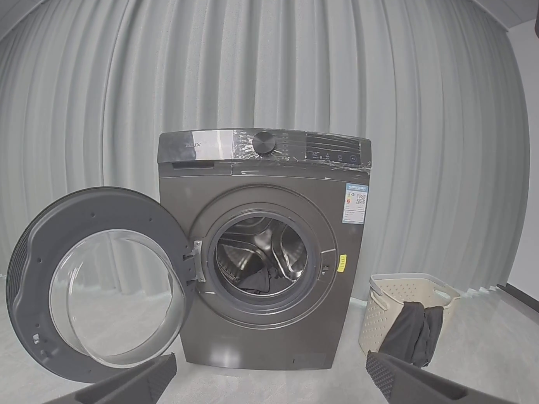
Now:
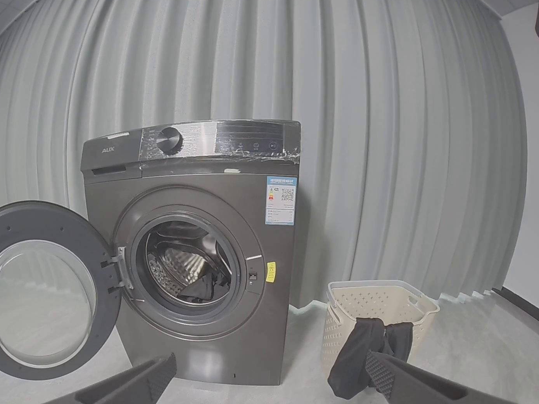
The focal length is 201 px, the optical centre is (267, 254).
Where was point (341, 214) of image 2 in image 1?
[370, 215]
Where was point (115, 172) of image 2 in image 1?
[200, 168]
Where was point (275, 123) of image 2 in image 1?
[353, 139]
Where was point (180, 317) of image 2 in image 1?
[248, 308]
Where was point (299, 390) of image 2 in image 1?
[347, 372]
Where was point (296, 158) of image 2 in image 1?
[370, 170]
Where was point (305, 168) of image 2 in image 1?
hidden
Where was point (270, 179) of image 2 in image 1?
[348, 185]
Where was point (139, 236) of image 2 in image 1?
[221, 230]
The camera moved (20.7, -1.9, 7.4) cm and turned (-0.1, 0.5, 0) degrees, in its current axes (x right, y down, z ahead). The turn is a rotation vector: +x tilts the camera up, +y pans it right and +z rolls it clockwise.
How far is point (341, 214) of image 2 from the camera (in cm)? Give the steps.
Same point in image 1: (370, 215)
Lens distortion: too large to triangulate
Depth: about 102.0 cm
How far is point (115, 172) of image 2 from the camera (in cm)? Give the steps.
Same point in image 1: (200, 168)
Lens distortion: too large to triangulate
Depth: about 41.5 cm
